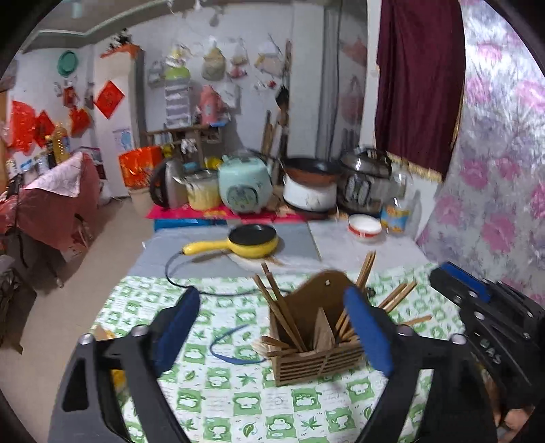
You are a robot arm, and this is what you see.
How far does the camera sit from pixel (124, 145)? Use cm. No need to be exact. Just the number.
166

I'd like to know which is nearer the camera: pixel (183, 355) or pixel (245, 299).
pixel (183, 355)

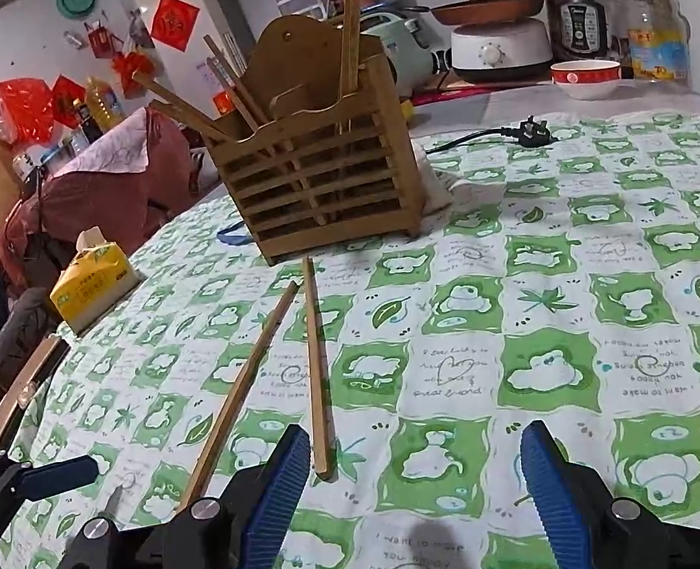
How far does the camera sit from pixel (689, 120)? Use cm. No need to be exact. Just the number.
32

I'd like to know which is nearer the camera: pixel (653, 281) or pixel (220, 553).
pixel (220, 553)

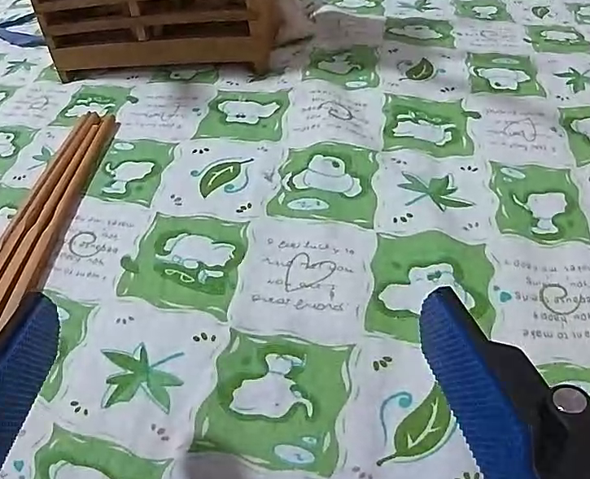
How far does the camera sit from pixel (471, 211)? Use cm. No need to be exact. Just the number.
19

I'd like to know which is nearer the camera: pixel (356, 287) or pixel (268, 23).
pixel (356, 287)

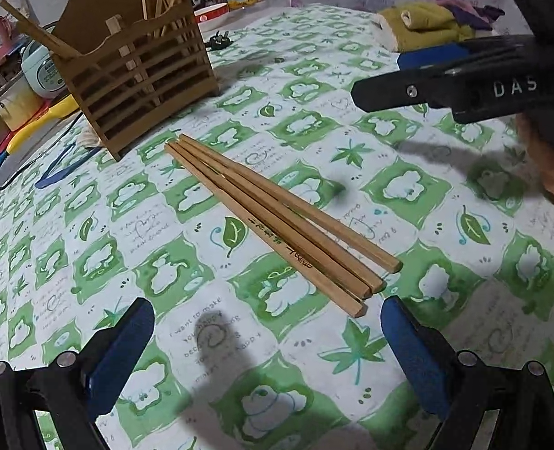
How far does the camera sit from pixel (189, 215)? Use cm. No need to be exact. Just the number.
18

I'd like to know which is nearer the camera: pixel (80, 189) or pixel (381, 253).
pixel (381, 253)

